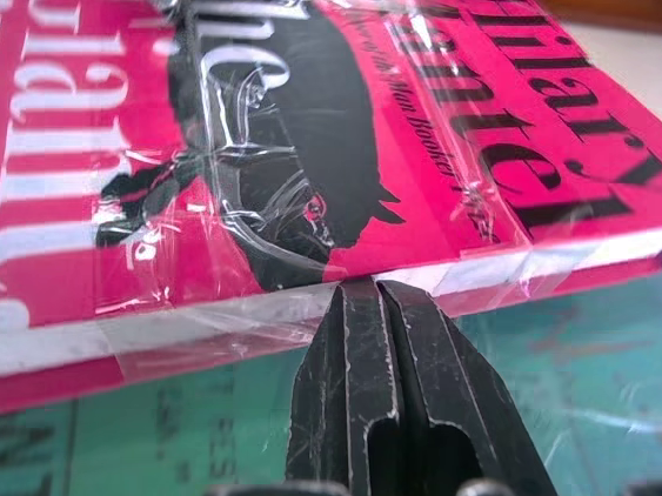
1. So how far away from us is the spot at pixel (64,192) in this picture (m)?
0.102 m.
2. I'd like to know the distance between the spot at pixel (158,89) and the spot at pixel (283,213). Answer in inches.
2.0 in.
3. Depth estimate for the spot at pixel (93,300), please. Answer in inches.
3.5 in.
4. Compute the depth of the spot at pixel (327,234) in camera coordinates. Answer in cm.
10.4 cm.
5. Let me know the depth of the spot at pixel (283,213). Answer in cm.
10.5 cm.
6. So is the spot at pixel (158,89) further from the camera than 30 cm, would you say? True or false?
False.
